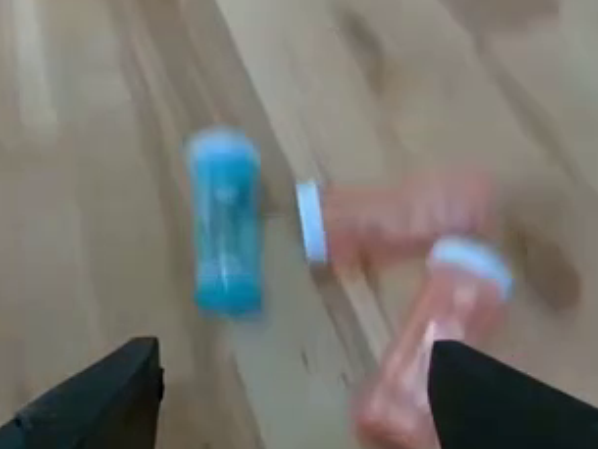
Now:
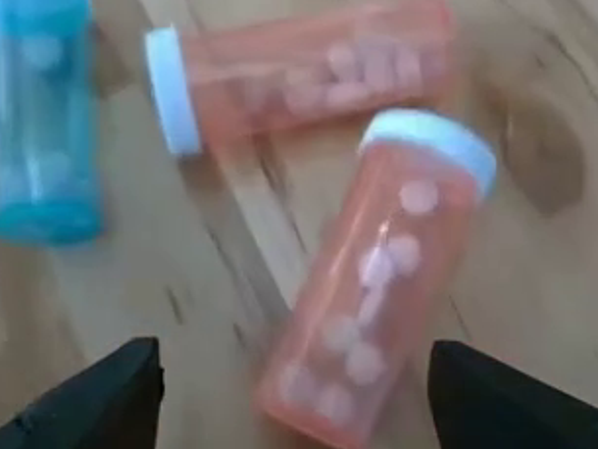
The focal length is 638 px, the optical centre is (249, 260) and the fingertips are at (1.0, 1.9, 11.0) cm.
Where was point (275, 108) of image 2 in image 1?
[375, 235]
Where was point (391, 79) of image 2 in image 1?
[449, 220]
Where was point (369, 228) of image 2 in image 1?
[430, 313]
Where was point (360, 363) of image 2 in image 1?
[423, 398]
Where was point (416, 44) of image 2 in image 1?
[465, 199]
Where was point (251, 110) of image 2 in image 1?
[360, 236]
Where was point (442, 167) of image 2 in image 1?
[479, 277]
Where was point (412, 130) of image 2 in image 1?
[460, 252]
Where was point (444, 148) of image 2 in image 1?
[481, 264]
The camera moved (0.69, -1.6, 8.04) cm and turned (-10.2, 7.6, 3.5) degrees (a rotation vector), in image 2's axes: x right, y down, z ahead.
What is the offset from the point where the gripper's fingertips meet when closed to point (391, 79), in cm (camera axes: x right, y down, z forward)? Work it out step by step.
Same point in image 1: (449, 220)
Lens distortion: small
Corrected for the turn = (449, 220) rotated by (10.2, -7.6, -3.5) degrees = (357, 97)
Shift in x = 357 - 391 = -34 px
Pixels from centre = 357 - 249 = 108 px
Depth = (focal length · move right - pixels from centre · move ahead) / shift = (638 · 0.69 - 108 · 8.04) / (-34) = (440.22 - 868.32) / (-34) = -428.1 / (-34) = 12.6 cm
Right of the camera = (x - centre x) · depth / focal length = (391 - 249) · 12.6 / 638 = 2.8 cm
Down from the camera = (y - centre y) · depth / focal length = (79 - 260) · 12.6 / 638 = -3.6 cm
From the fingertips = (right, down, depth) - fingertips = (2.8, -3.6, 12.6) - (1.0, 1.9, 11.0) = (1.8, -5.5, 1.6) cm
Would the fingertips close on that exact spot? no
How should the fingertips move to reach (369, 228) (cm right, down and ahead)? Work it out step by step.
Same point in image 1: (430, 313)
Lens distortion: small
Corrected for the turn = (430, 313) rotated by (10.2, -7.6, -3.5) degrees = (341, 191)
Shift in y = 191 - 228 = -37 px
Pixels from centre = 191 - 260 = -69 px
Depth = (focal length · move down - pixels from centre · move ahead) / shift = (638 · (-1.6) - (-69) · 8.04) / (-37) = (-1020.8 - (-554.76)) / (-37) = -466.04 / (-37) = 12.6 cm
Right of the camera = (x - centre x) · depth / focal length = (369 - 249) · 12.6 / 638 = 2.4 cm
Down from the camera = (y - centre y) · depth / focal length = (228 - 260) · 12.6 / 638 = -0.6 cm
From the fingertips = (right, down, depth) - fingertips = (2.4, -0.6, 12.6) - (1.0, 1.9, 11.0) = (1.4, -2.5, 1.6) cm
Would the fingertips close on that exact spot? no
